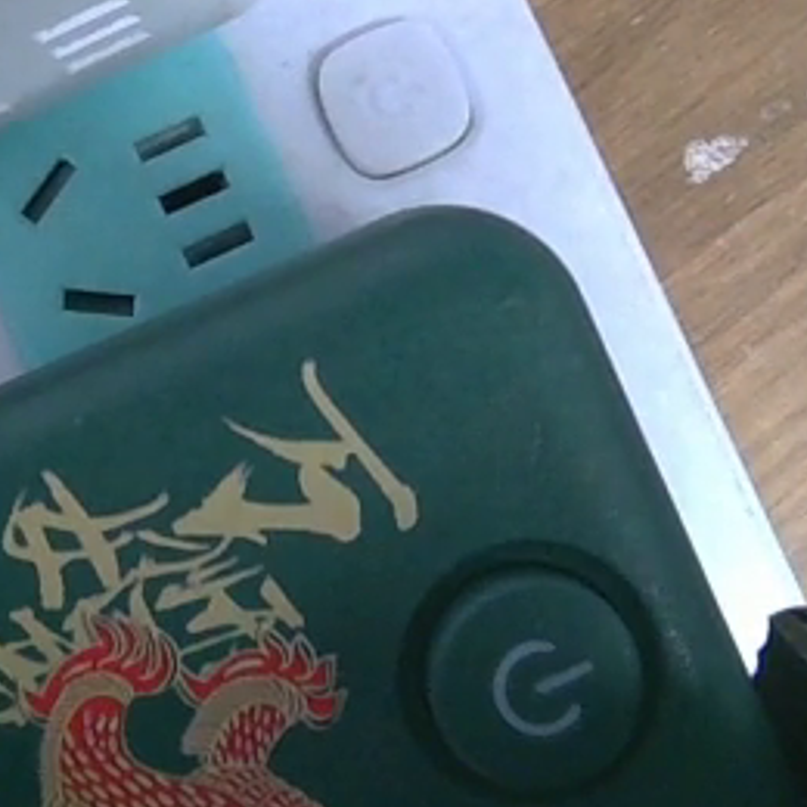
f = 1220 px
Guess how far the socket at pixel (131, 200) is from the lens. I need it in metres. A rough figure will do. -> Close to 0.13 m.
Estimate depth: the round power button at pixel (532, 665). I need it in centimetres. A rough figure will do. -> Roughly 7 cm from the viewpoint.
